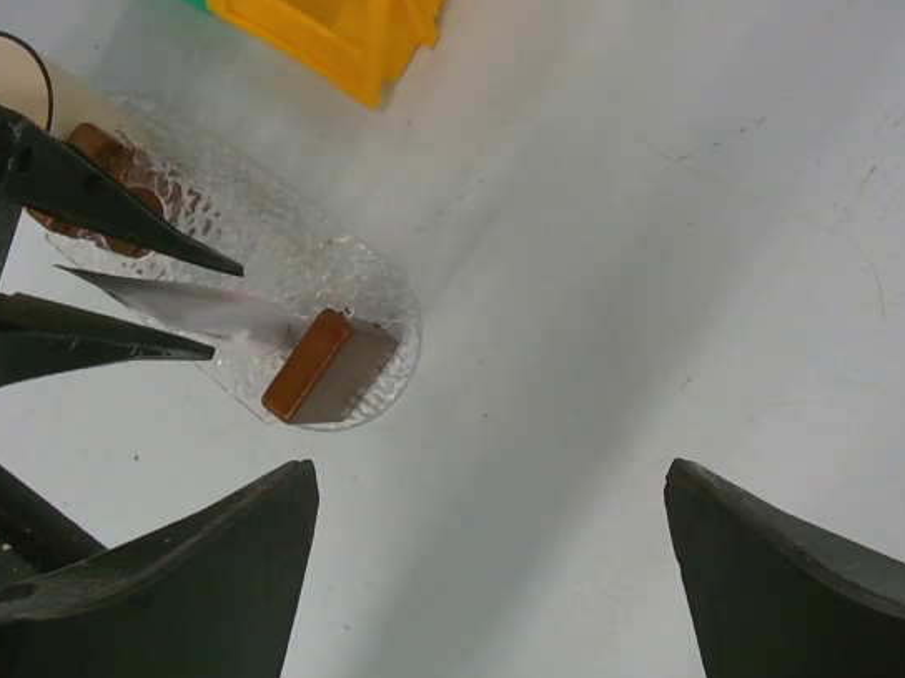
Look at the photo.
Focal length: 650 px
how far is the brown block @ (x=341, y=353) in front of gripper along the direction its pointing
14 centimetres
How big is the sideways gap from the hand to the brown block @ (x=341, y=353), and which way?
7 centimetres left
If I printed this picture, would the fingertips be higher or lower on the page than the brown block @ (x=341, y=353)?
lower
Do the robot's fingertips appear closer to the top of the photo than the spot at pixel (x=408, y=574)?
yes
